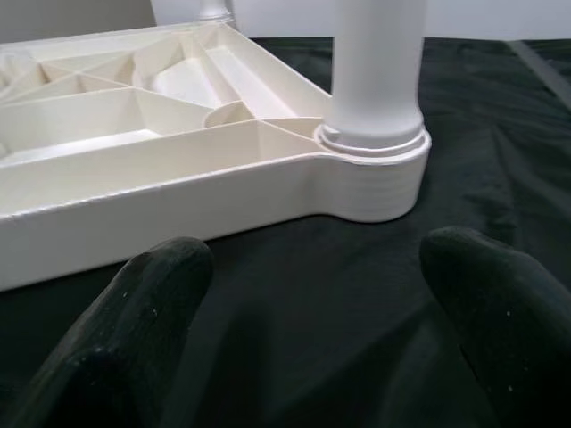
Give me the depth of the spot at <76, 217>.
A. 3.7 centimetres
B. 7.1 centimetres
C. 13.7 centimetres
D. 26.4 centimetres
C
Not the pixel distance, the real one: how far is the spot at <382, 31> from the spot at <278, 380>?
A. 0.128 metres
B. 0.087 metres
A
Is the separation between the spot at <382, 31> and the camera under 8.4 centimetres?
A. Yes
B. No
B
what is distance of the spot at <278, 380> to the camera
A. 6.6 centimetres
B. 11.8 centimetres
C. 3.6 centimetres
B
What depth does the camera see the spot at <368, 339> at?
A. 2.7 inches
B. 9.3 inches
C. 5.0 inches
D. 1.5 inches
C
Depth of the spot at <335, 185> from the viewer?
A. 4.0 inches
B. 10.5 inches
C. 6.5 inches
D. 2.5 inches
C
